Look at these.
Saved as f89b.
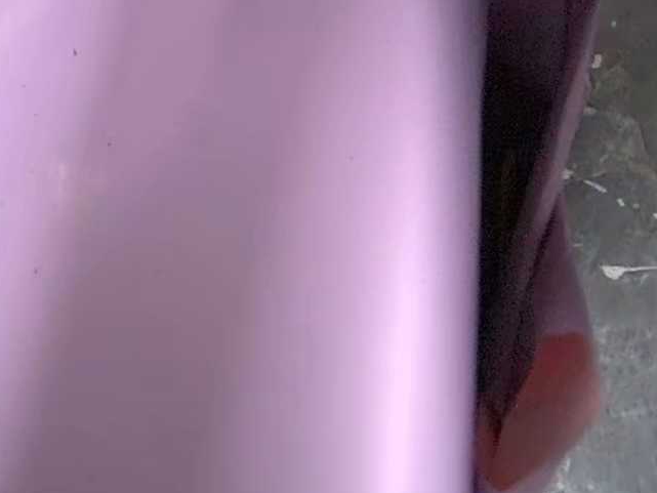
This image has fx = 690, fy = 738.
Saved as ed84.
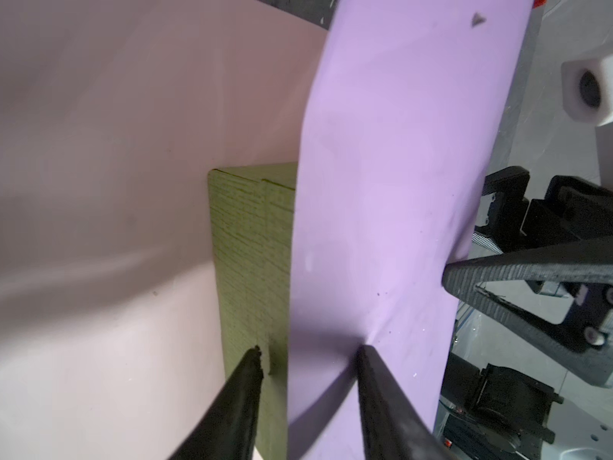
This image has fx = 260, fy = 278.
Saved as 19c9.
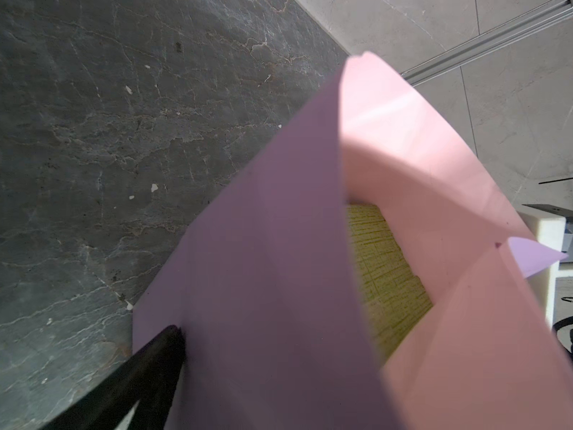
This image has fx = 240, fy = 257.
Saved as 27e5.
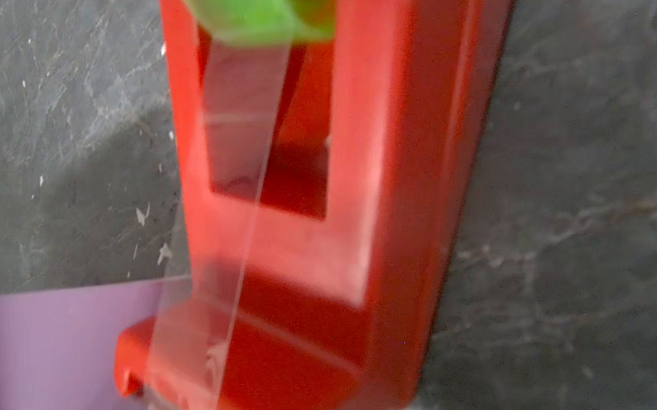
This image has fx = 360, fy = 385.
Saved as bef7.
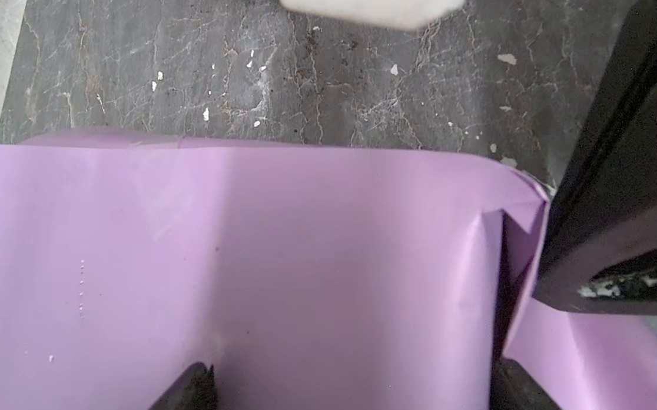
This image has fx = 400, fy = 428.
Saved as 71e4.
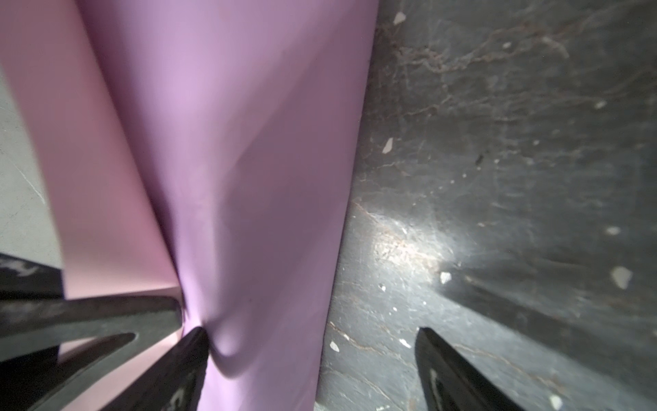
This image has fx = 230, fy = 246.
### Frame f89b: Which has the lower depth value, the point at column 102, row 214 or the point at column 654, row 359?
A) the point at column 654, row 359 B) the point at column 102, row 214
B

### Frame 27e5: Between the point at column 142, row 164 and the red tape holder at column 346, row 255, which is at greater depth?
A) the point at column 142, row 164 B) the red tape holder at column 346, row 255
A

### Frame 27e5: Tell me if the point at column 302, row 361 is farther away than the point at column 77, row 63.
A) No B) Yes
A

